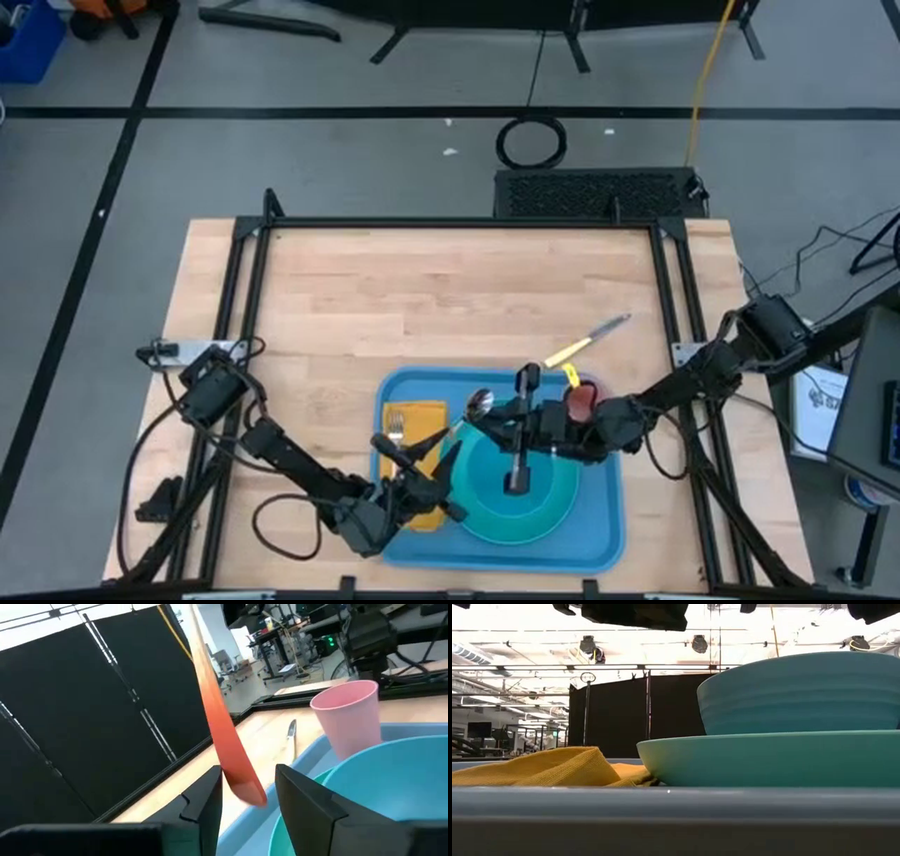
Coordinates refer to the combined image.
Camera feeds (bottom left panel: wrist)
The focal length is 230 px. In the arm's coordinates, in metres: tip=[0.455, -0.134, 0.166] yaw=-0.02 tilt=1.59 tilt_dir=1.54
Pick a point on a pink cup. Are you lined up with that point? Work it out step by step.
Pink cup: at (348, 715)
Spot straight below the gripper: (246, 772)
Error right in the image ≈ 0.121 m
Error up in the image ≈ 0.162 m
Image right, in the arm's axes = (cos(yaw), sin(yaw)) = (cos(-0.02), sin(-0.02)) = (1.000, -0.020)
Image up, in the arm's axes = (-sin(yaw), cos(yaw)) = (0.020, 1.000)
Move = error right · image right + error up · image up = 0.121 · (1.000, -0.020) + 0.162 · (0.020, 1.000) = (0.124, 0.160) m
Goal = tip + move = (0.455, -0.134) + (0.124, 0.160) = (0.579, 0.026) m
Length of the move = √(0.124² + 0.160²) = 0.202 m
Lined up (within 0.02 m)? 0.202 ≥ 0.02, so no
